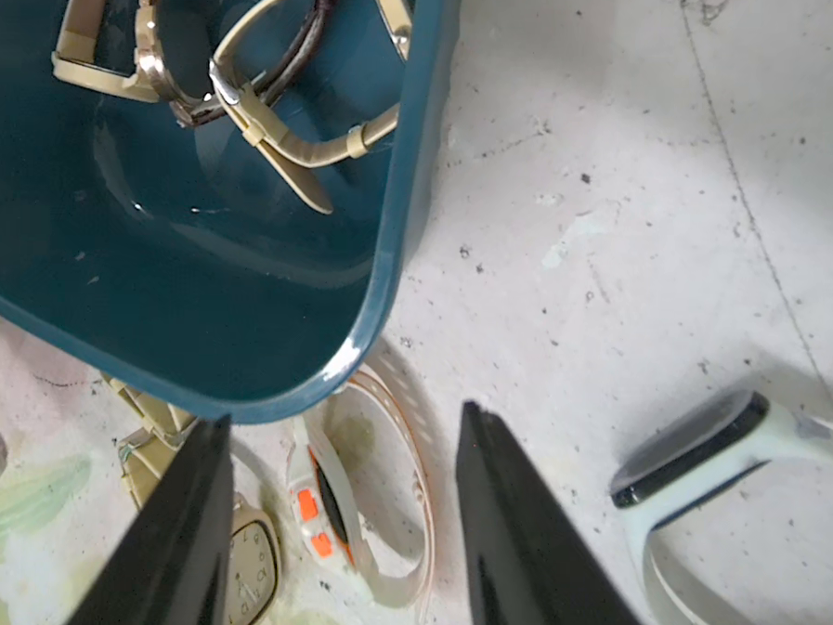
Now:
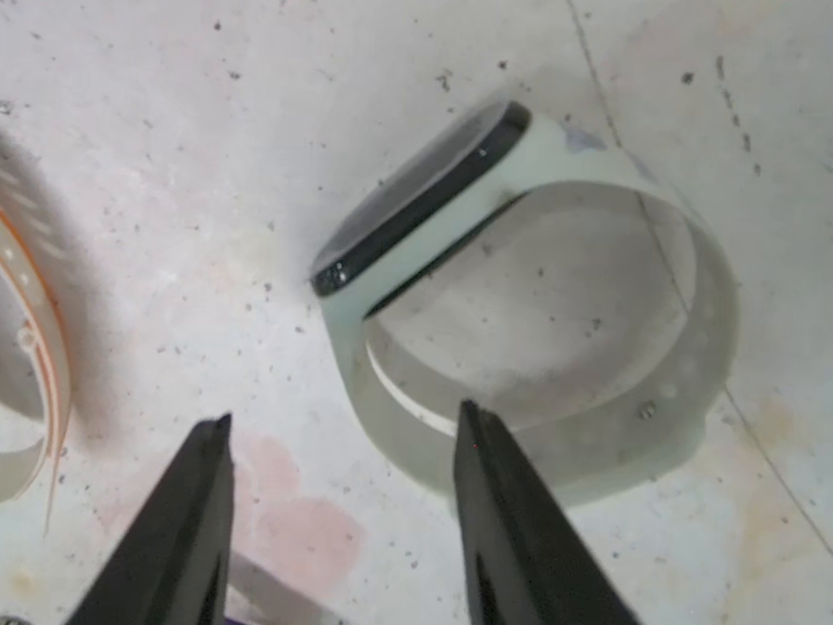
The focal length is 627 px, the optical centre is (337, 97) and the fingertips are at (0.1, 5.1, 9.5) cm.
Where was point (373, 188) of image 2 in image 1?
[653, 435]
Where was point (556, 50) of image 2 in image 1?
[788, 356]
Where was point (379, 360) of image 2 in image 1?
[660, 568]
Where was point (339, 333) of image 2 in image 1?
[630, 539]
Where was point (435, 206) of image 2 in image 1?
[701, 459]
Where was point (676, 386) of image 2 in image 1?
out of view
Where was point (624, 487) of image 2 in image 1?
out of view
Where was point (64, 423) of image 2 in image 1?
[432, 562]
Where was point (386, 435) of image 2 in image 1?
out of view
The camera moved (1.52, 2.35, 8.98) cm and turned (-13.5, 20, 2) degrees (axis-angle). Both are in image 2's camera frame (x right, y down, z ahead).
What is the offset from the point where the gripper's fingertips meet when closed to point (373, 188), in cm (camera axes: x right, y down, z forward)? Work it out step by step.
Same point in image 1: (653, 435)
Lens distortion: small, but non-square pixels can throw off triangulation
Estimated depth: about 11.7 cm
Right of the camera = (x - centre x) * depth / focal length = (373 - 337) * 11.7 / 627 = 0.7 cm
Down from the camera = (y - centre y) * depth / focal length = (188 - 97) * 11.7 / 627 = 1.7 cm
Offset = (right, down, depth) - fingertips = (0.7, 1.7, 11.7) - (0.1, 5.1, 9.5) = (0.6, -3.4, 2.2) cm
Between the fingers? no
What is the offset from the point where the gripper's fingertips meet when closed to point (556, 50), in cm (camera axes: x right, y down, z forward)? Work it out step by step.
Same point in image 1: (788, 356)
Lens distortion: small, but non-square pixels can throw off triangulation
Estimated depth: about 10.7 cm
Right of the camera = (x - centre x) * depth / focal length = (556 - 337) * 10.7 / 627 = 3.7 cm
Down from the camera = (y - centre y) * depth / focal length = (50 - 97) * 10.7 / 627 = -0.8 cm
Offset = (right, down, depth) - fingertips = (3.7, -0.8, 10.7) - (0.1, 5.1, 9.5) = (3.6, -5.9, 1.2) cm
Between the fingers? no
